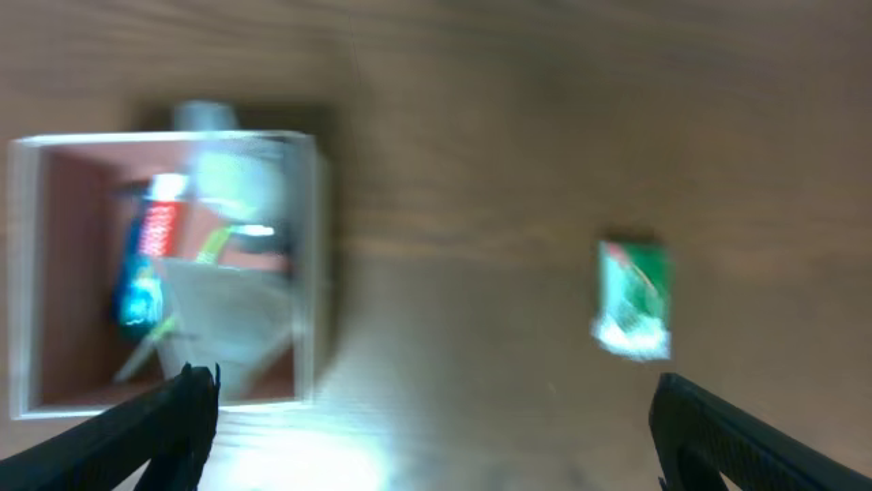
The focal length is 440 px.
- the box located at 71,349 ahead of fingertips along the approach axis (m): 0.200
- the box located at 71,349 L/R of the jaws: left
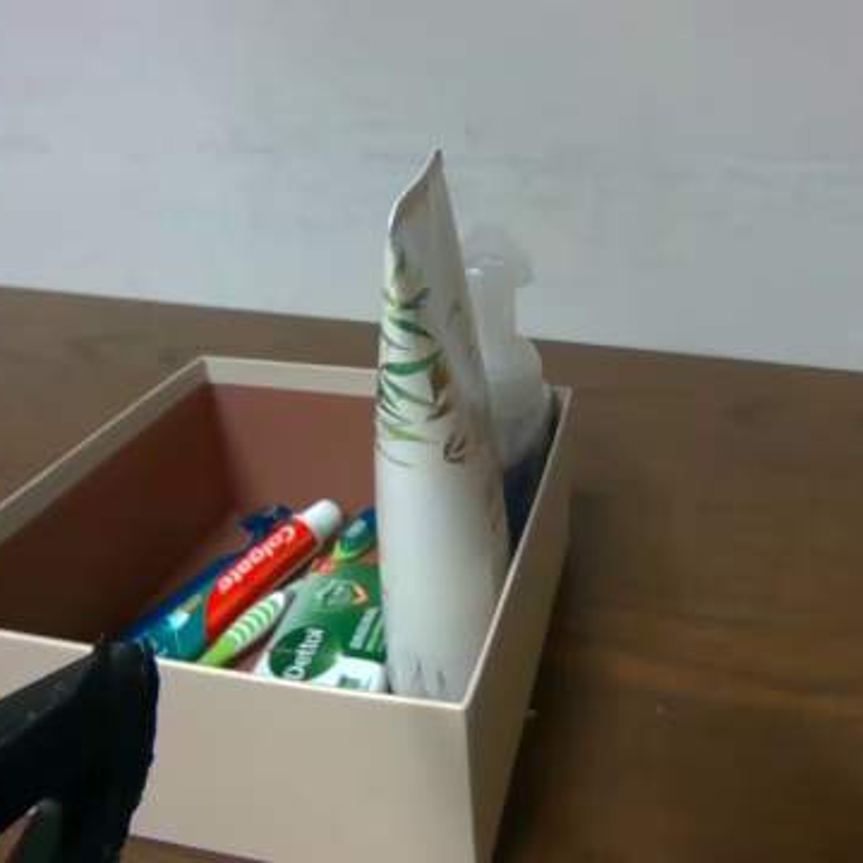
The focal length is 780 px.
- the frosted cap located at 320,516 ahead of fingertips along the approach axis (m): 0.267
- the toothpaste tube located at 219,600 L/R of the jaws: left
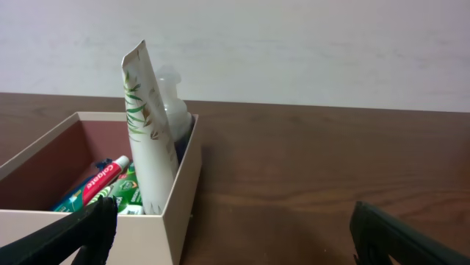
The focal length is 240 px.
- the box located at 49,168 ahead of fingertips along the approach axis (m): 0.189
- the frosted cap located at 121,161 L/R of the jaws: left
